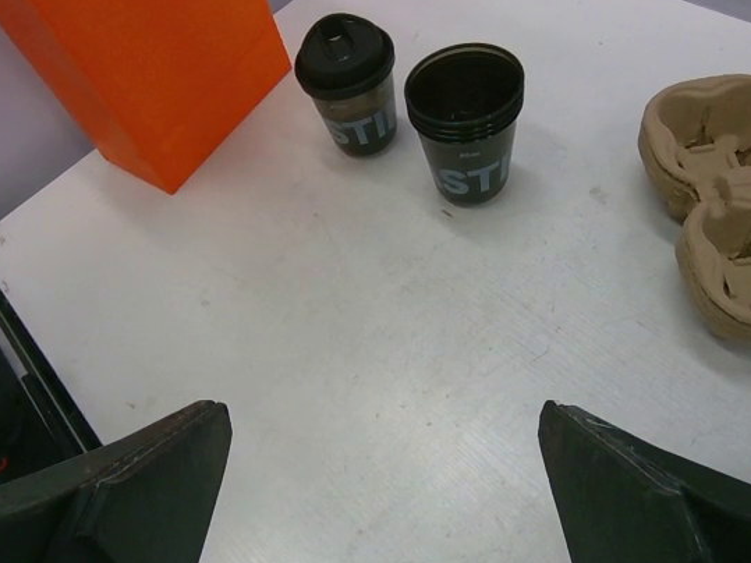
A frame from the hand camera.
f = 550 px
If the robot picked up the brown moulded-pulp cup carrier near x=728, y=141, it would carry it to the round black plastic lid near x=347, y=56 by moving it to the left in the frame.
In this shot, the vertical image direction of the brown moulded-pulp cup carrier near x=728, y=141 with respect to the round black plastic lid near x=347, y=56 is down.
